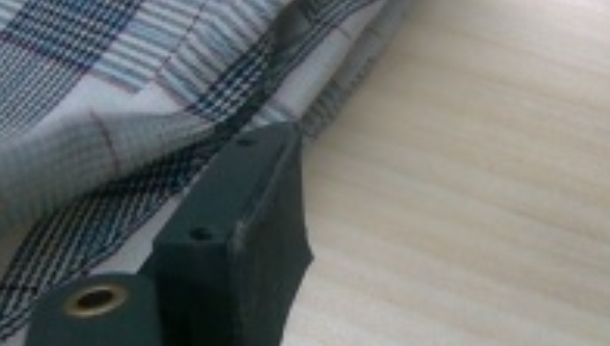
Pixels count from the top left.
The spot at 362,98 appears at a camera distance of 9.0 inches.
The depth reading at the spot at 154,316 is 2.7 inches.
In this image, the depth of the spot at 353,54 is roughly 9.0 inches.
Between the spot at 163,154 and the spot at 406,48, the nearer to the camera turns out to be the spot at 163,154.
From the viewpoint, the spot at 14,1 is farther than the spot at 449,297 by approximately 1.6 inches.
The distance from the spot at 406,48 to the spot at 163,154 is 3.7 inches.
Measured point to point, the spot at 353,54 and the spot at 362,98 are 0.6 inches apart.
